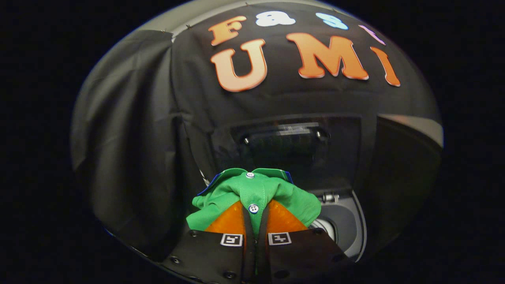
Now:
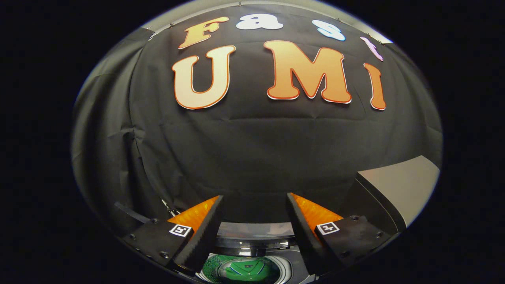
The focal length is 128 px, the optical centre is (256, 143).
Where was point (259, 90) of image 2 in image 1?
[292, 72]
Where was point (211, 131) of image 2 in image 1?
[257, 107]
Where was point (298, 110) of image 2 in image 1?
[326, 85]
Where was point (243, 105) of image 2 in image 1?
[282, 84]
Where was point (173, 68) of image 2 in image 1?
[212, 60]
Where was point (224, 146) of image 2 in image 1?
[269, 118]
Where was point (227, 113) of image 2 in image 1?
[269, 91]
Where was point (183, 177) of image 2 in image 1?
[230, 153]
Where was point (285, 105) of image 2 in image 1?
[315, 82]
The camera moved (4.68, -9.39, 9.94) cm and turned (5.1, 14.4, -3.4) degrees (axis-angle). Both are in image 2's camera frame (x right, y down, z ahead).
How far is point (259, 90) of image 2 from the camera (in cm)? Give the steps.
Match in image 1: (292, 72)
Lens distortion: too large to triangulate
Depth ≈ 42.3 cm
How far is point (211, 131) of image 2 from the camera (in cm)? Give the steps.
Match in image 1: (257, 107)
Lens distortion: too large to triangulate
Depth ≈ 47.9 cm
